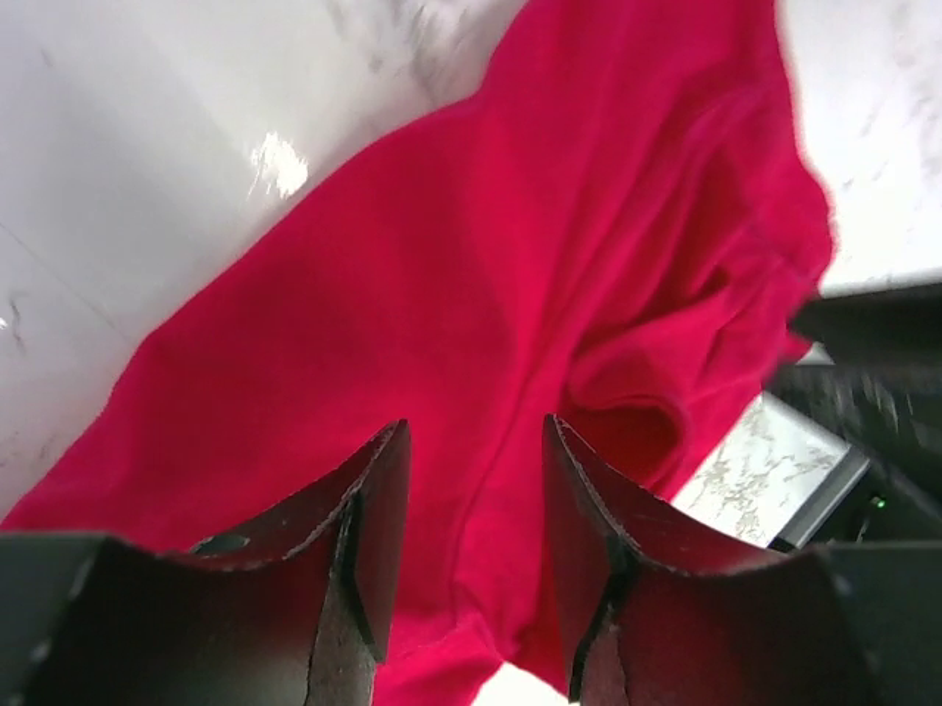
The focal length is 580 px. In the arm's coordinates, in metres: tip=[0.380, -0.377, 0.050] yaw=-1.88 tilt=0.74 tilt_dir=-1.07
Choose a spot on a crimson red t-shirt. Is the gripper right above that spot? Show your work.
Crimson red t-shirt: at (590, 243)
Going straight down, the gripper lands at: (432, 396)
Gap right in the picture ≈ 0.056 m
Gap up in the picture ≈ 0.039 m
Picture right, in the arm's axes = (cos(yaw), sin(yaw)) = (cos(-1.88), sin(-1.88)) = (-0.304, -0.953)
Picture up, in the arm's axes = (-sin(yaw), cos(yaw)) = (0.953, -0.304)
Move = gap right · picture right + gap up · picture up = 0.056 · (-0.304, -0.953) + 0.039 · (0.953, -0.304) = (0.020, -0.065) m
Target = tip + move = (0.380, -0.377) + (0.020, -0.065) = (0.400, -0.442) m
Length of the move = √(0.020² + (-0.065)²) = 0.068 m
Lined up (within 0.02 m)? 0.068 ≥ 0.02, so no
